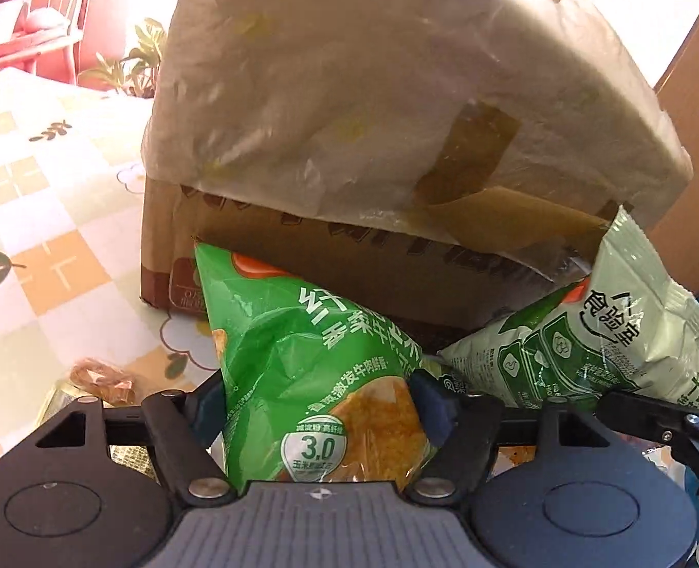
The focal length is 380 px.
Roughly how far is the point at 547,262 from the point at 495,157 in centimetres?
8.9

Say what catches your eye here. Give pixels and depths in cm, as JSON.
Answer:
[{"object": "glossy bright-green crinkled bag", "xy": [309, 379], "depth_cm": 11.1}]

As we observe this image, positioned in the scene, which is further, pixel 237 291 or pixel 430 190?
pixel 430 190

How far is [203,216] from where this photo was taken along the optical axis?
0.158 metres

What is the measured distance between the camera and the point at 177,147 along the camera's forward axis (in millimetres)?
131

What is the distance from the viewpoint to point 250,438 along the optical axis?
0.346 ft

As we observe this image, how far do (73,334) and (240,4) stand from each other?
186 mm

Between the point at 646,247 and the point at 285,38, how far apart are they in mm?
146

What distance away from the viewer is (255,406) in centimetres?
11.1

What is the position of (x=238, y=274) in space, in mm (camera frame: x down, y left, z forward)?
(-4, 42, 142)

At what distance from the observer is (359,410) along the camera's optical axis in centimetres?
10.6

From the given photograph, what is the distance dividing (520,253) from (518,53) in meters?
0.112

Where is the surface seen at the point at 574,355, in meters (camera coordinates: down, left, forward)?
(0.030, -0.097, 0.142)

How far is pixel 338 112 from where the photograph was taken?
0.129 m

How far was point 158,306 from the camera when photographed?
202 mm

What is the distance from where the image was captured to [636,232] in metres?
0.110

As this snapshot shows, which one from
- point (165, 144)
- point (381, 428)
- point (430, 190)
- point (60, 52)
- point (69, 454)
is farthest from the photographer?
point (60, 52)

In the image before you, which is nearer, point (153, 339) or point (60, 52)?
point (153, 339)
